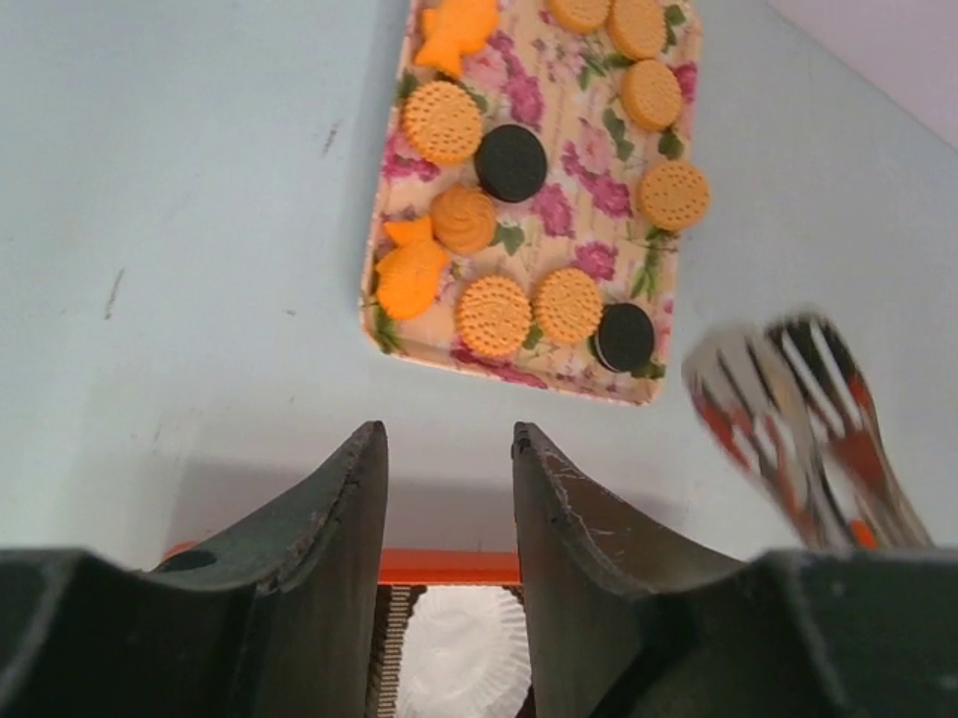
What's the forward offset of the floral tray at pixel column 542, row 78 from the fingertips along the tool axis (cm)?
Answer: That'd be 32.0 centimetres.
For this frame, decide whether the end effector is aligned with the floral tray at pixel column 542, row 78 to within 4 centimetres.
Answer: No.
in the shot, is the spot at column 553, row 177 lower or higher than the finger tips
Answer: In the shot, the spot at column 553, row 177 appears higher than the finger tips.
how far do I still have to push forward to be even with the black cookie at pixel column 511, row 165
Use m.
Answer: Around 0.252 metres to go.
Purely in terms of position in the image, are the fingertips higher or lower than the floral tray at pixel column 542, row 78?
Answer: The fingertips are lower in the image.
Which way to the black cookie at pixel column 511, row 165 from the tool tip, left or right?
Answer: Right, judging by the image.
